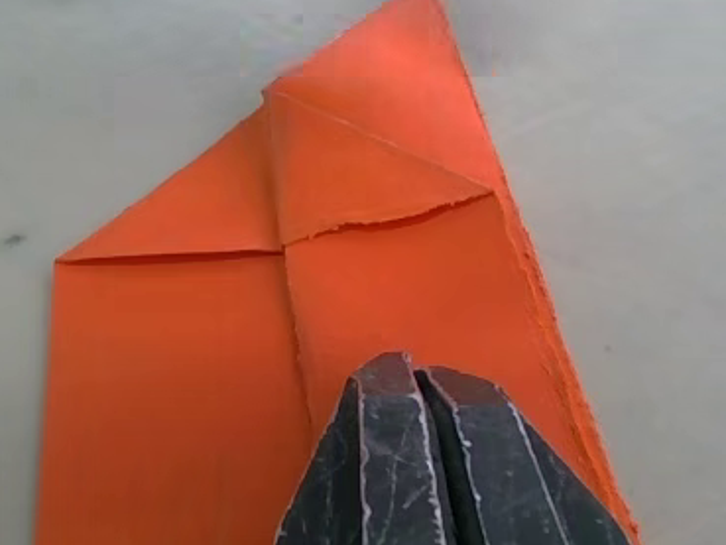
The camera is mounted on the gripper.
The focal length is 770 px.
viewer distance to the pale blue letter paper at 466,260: No pale blue letter paper visible.
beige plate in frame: False.
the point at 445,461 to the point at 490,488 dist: 0.2 inches.
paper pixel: 410,290
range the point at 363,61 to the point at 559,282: 2.4 inches.
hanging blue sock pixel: No hanging blue sock in view.
